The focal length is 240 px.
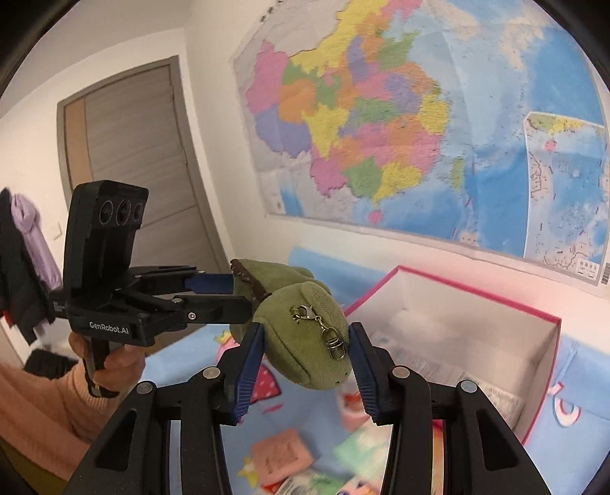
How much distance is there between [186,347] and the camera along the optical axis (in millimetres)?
464

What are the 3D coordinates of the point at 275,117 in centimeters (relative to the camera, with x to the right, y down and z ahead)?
(-8.6, -40.7, 53.5)

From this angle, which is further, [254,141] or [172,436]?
[254,141]

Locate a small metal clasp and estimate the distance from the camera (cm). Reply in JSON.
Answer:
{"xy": [328, 331], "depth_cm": 12.0}

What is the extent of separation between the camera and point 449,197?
28.3 centimetres

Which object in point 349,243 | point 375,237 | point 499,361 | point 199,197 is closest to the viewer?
point 499,361

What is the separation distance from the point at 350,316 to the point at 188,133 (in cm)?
148.7

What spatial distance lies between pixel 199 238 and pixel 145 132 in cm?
80.6

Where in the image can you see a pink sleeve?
[46,400]

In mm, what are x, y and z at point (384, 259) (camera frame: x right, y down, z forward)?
(155, -18, 451)

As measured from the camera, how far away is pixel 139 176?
107.2 cm

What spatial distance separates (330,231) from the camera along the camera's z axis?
1.854 feet

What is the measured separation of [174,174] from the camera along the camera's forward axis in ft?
3.94

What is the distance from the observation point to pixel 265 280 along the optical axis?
0.526 ft

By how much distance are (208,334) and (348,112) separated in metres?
0.55

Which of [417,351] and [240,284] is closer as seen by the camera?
[240,284]

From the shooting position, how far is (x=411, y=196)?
338mm

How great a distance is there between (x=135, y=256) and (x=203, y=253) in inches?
18.19

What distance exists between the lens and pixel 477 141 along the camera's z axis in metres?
0.21

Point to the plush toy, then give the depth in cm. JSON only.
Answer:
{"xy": [305, 343], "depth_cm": 11.7}
